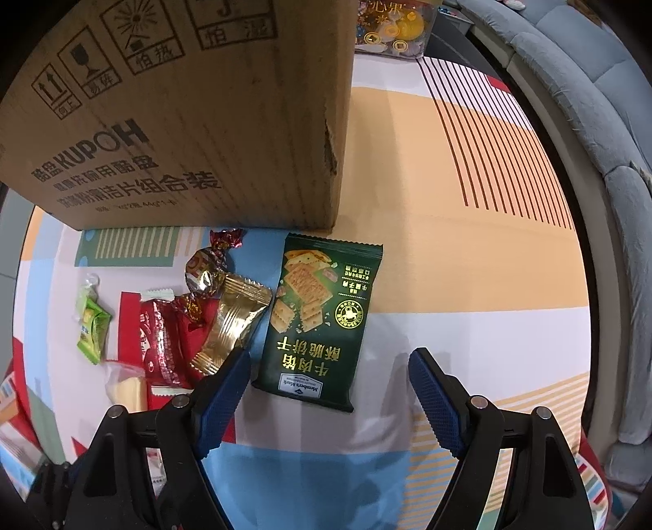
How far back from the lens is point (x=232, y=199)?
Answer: 0.104m.
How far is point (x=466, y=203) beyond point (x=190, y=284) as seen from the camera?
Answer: 0.030m.
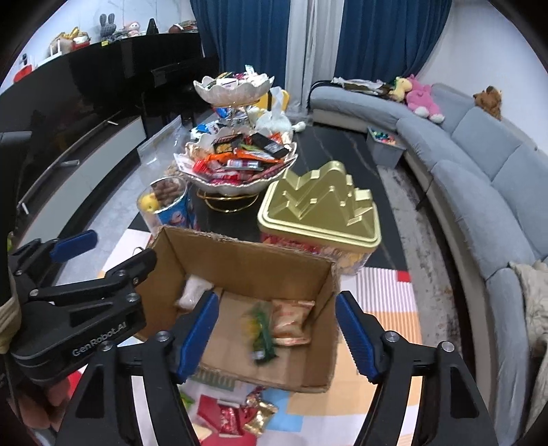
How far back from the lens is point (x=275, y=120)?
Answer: 0.654m.
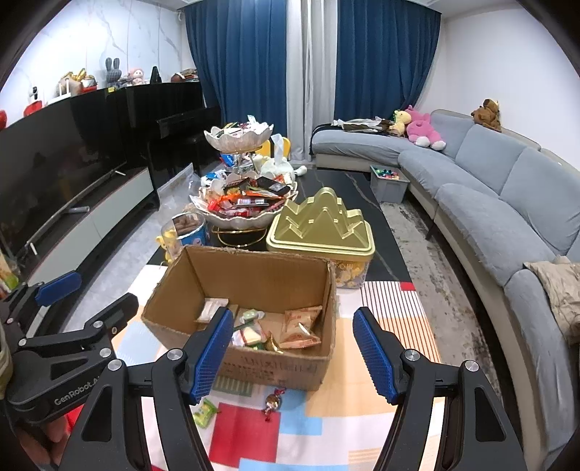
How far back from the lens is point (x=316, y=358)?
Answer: 0.202m.
